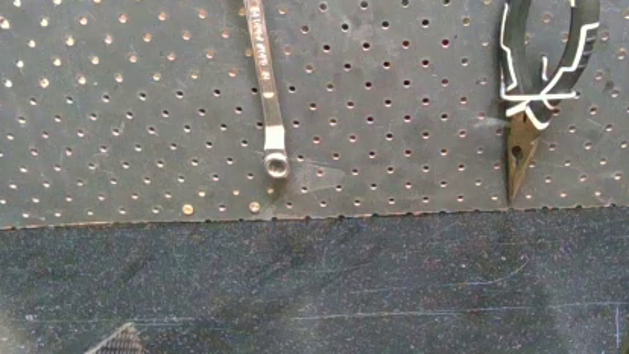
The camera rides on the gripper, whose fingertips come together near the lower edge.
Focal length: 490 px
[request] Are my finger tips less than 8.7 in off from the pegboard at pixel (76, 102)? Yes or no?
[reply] no
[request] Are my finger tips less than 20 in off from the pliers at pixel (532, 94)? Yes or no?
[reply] yes
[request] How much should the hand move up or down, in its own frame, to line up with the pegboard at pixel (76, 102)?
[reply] 1.5 in down
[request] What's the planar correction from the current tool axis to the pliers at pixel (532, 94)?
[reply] 3.5 in right, 0.9 in down
